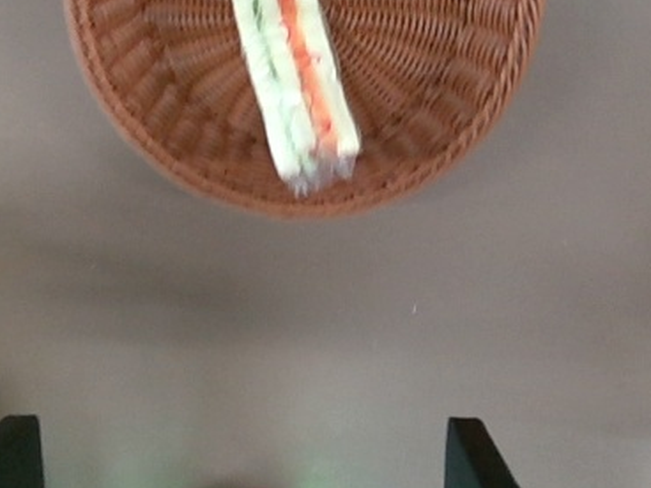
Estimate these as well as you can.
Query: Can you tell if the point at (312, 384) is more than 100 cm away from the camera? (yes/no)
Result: No
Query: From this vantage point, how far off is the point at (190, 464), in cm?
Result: 69 cm
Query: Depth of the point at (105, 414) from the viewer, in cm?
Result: 66 cm
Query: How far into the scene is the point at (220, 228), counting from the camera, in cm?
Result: 56 cm
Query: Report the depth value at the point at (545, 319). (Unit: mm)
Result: 591 mm
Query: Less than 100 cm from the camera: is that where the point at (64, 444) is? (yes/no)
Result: Yes
